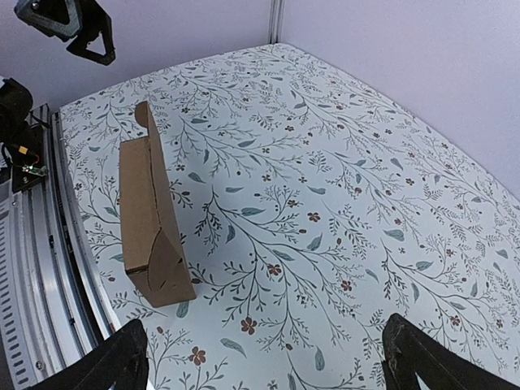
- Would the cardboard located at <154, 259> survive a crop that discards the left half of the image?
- no
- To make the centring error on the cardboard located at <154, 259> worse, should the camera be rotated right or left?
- right
